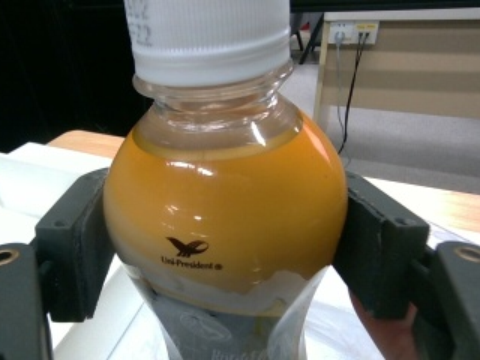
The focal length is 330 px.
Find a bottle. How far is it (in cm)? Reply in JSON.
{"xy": [224, 195], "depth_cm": 6.6}
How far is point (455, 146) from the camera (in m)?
1.66
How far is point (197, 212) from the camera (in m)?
0.07
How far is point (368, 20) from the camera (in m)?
1.19
